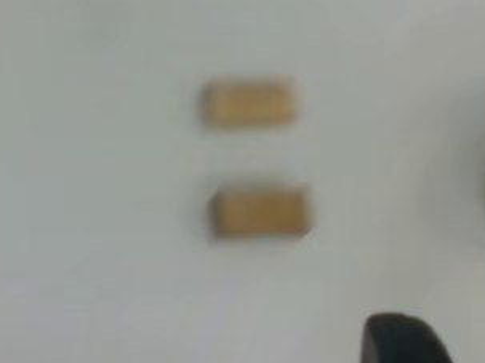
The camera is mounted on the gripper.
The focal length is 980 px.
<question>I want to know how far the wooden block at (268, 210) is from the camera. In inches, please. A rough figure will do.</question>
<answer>approx. 25 inches</answer>
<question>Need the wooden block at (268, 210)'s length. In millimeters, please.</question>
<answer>approx. 64 millimeters</answer>
